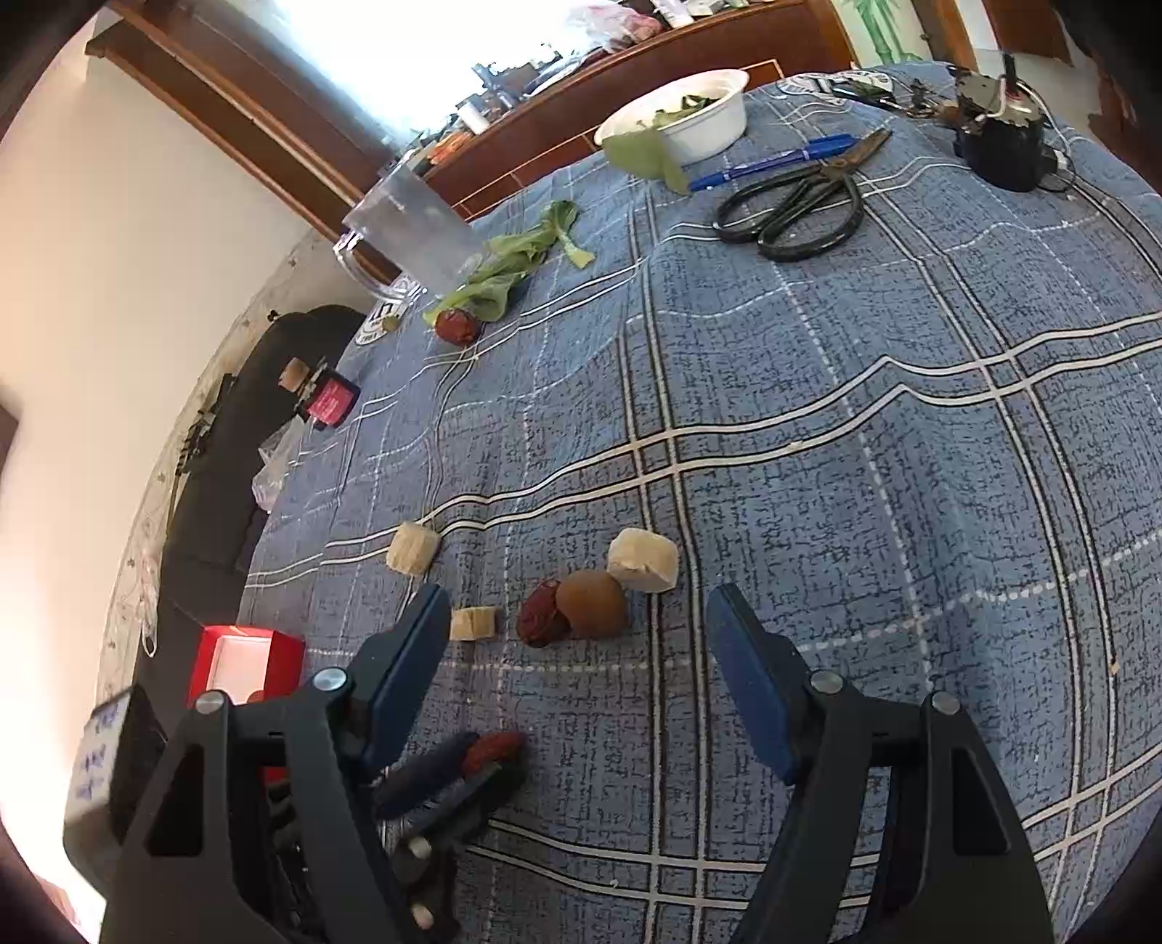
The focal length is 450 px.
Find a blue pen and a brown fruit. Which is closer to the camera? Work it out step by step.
Blue pen: pixel (829, 145), depth ≈ 20.4 cm
Brown fruit: pixel (590, 597), depth ≈ 14.7 cm
Comparison: 14.7 < 20.4
Closer to the camera: brown fruit
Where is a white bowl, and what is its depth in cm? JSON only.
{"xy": [712, 129], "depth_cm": 25.5}
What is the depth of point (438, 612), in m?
0.104
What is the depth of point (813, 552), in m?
0.127
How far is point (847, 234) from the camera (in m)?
0.172
